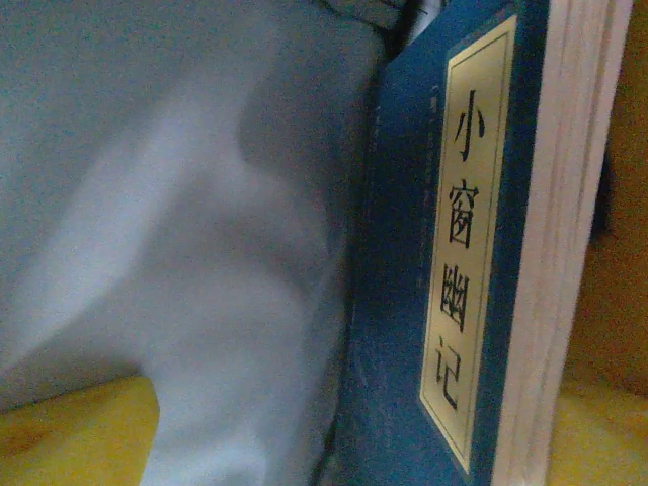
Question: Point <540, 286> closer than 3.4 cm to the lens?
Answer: no

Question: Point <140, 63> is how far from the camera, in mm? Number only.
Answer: 85

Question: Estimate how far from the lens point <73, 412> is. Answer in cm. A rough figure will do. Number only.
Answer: 7

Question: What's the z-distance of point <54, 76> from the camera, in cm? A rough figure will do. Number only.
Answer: 8

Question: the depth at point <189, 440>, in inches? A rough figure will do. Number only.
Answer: 4

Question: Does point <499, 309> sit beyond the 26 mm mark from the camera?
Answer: yes

